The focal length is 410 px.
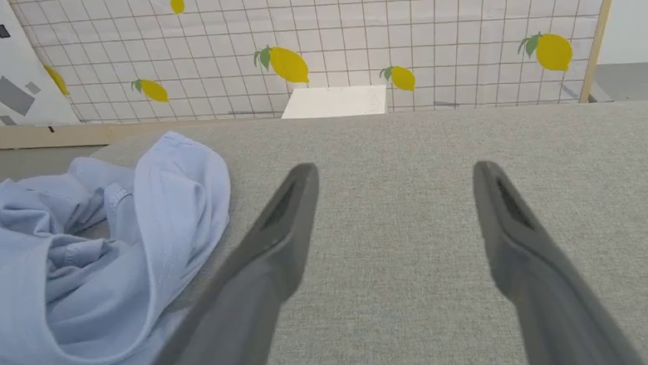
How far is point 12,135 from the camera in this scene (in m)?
1.181

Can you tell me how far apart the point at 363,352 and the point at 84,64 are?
103.9 cm

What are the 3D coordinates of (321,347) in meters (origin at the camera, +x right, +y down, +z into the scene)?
(-0.001, 0.090, 0.234)

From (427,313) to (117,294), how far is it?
16.3 cm

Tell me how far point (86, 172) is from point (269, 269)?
0.336 metres

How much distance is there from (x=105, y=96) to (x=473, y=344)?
3.557ft

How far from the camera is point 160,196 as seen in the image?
262 millimetres

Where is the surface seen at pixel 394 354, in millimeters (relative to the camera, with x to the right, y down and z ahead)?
(38, 92, 221)

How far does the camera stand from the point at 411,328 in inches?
9.06

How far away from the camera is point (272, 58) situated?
0.925 meters

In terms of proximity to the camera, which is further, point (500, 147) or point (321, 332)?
point (500, 147)

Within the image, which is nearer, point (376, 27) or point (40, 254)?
point (40, 254)

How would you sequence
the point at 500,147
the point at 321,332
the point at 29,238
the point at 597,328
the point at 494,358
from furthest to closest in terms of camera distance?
the point at 500,147 > the point at 29,238 > the point at 321,332 > the point at 494,358 > the point at 597,328

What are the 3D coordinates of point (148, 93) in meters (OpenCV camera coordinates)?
(-0.426, -0.220, 1.036)

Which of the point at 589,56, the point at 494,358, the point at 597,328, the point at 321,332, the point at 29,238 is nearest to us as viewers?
the point at 597,328

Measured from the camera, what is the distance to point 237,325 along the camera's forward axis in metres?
0.071

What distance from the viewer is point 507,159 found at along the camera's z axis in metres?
0.327

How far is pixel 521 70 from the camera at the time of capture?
855mm

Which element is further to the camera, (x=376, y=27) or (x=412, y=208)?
(x=376, y=27)

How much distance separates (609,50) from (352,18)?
0.710 metres

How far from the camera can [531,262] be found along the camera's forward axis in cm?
7.4

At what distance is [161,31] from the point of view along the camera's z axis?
0.919 m

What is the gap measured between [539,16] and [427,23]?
23.7 centimetres
